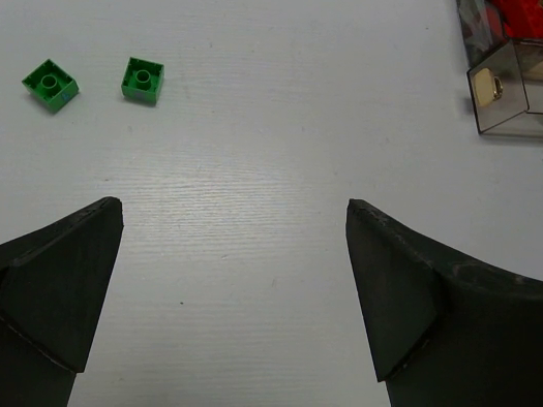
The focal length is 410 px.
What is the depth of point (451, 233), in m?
0.40
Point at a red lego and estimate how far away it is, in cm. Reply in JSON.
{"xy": [521, 9], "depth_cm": 44.2}
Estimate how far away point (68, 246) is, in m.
0.11
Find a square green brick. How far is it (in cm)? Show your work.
Position in the image: (49, 84)
Edge pixels: (37, 99), (64, 72)
Span in the image = √((64 − 37)² + (99 − 72)²) = 38 px
Real span ≈ 3.4 cm
Distance = focal length × real span ÷ span in the image = 410 × 3.4 ÷ 38 = 36.7 cm
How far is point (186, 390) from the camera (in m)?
0.32
